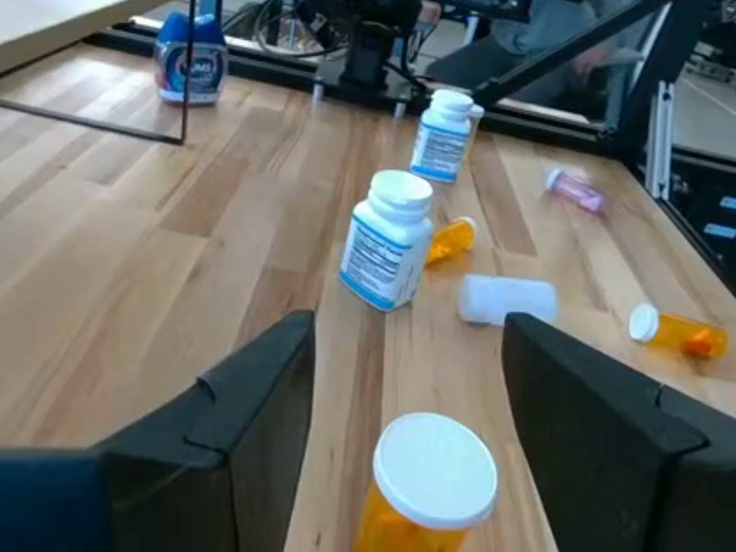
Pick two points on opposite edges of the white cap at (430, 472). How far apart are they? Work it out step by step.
Real size ~ 4.5 cm
Opposite edges: (374, 472), (496, 472)
Size in pixels = 496 - 374 = 122 px
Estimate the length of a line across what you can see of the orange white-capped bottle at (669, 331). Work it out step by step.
Real size ~ 7.1 cm
Opposite edges: (629, 318), (726, 350)
Size in pixels = sqrt((726 - 629)**2 + (350 - 318)**2) = 102 px
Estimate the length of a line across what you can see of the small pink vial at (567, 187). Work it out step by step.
Real size ~ 6.5 cm
Opposite edges: (548, 176), (602, 206)
Size in pixels = sqrt((602 - 548)**2 + (206 - 176)**2) = 62 px
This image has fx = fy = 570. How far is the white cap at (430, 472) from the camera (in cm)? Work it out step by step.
Depth = focal length * real size / size in pixels = 570 * 4.5 / 122 = 21.0 cm
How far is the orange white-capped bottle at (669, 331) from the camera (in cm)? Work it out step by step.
Depth = focal length * real size / size in pixels = 570 * 7.1 / 102 = 39.7 cm
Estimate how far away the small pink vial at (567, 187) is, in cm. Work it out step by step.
Depth = focal length * real size / size in pixels = 570 * 6.5 / 62 = 59.8 cm
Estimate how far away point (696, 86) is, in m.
3.974
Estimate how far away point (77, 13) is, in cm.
30.6
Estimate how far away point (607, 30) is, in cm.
67.4
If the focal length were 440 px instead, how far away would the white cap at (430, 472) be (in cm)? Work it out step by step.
Depth = focal length * real size / size in pixels = 440 * 4.5 / 122 = 16.2 cm
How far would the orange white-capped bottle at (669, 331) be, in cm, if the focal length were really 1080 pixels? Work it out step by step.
Depth = focal length * real size / size in pixels = 1080 * 7.1 / 102 = 75.2 cm
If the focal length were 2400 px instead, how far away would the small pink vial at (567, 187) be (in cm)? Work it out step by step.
Depth = focal length * real size / size in pixels = 2400 * 6.5 / 62 = 251.6 cm
